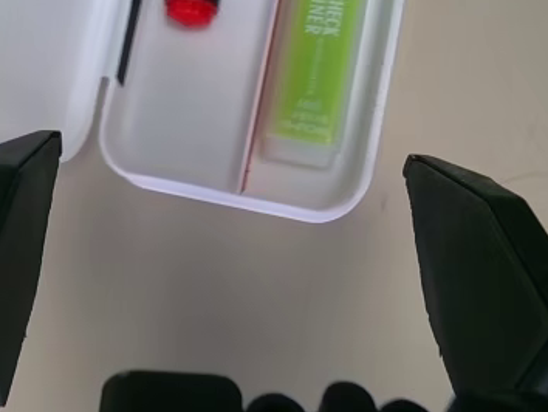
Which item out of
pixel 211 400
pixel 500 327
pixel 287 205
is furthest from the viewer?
pixel 287 205

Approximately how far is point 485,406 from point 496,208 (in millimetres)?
39

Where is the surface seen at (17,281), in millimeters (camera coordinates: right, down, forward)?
(-41, 12, 95)

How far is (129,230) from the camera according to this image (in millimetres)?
200

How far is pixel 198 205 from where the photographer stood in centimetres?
19.9

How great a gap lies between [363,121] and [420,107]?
0.019m

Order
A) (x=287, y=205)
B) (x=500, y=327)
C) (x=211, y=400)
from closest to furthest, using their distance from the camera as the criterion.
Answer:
(x=211, y=400)
(x=500, y=327)
(x=287, y=205)

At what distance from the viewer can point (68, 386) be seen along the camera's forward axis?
19.9 centimetres

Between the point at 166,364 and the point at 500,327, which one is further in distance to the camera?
the point at 166,364

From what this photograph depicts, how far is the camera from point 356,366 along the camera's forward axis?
0.195 meters

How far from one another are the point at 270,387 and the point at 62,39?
0.125 metres

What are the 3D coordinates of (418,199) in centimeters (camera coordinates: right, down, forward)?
(2.7, -0.2, 12.0)

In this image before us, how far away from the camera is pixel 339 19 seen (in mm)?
191

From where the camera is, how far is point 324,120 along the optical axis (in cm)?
19.2

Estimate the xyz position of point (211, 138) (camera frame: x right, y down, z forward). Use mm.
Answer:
(-21, -22, 197)

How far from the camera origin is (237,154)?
19.7 centimetres

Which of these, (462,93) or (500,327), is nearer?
(500,327)

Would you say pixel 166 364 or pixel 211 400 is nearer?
pixel 211 400

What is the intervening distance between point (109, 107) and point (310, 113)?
0.216ft

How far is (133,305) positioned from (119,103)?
67mm

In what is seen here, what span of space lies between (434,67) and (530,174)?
43mm

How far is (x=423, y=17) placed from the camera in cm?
20.0

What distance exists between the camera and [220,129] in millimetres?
197
